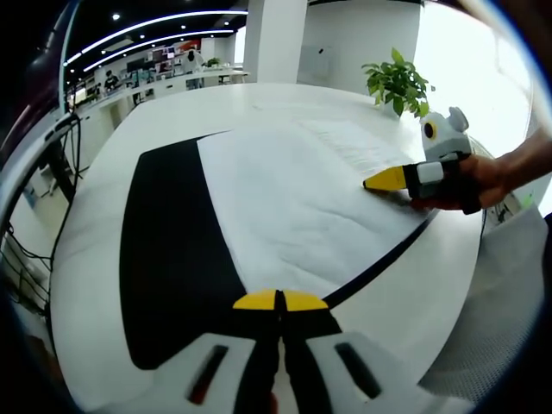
How far back from the lens is the blank page at column 293, row 197 in millimetres?
Roughly 190 millimeters

hey which is further back, the black cover at column 172, row 260 or the point at column 324, row 90
The point at column 324, row 90

Calculate the distance from the point at column 324, row 90 to the black cover at column 172, row 260. [millimetres]
Roughly 1176 millimeters

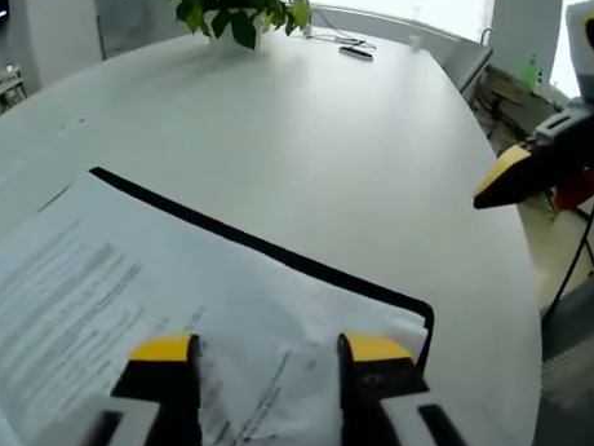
How far back from the lens is the point at column 473, row 250 in millimetres?
Roughly 189 millimeters

hey which is further back, the point at column 122, row 151 or the printed page at column 84, row 304
The point at column 122, row 151

Calculate the distance from the point at column 62, row 188 to the printed page at column 84, row 304. [millimetres]
Roughly 157 millimeters

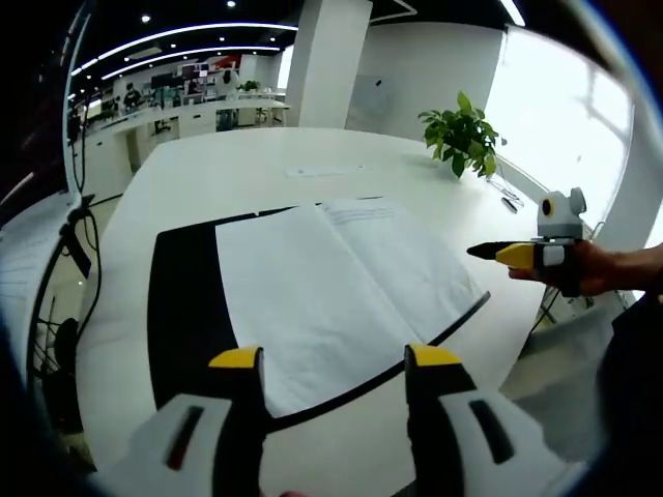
How far back from the lens is the potted plant at column 463, row 136 in millimetres?
Roughly 686 millimeters

hey which is further back, the pages at column 312, row 281 or the point at column 363, row 70
The point at column 363, row 70

Calculate the distance from the point at column 319, row 116 to the pages at column 312, row 281. [millimetres]
Roughly 2906 millimeters

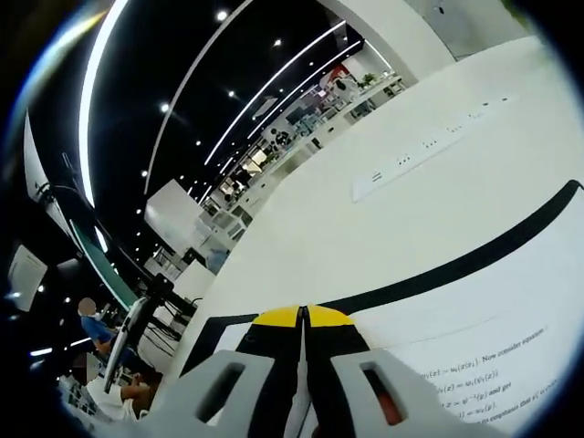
How far back from the lens is the point at column 385, row 196 in millimetres?
Roughly 189 millimeters

hey which is further back, the point at column 268, row 85 or the point at column 394, row 191
The point at column 268, row 85

Calculate the distance from the point at column 288, row 245 to the point at column 268, row 85. [millimetres]
Roughly 5242 millimeters

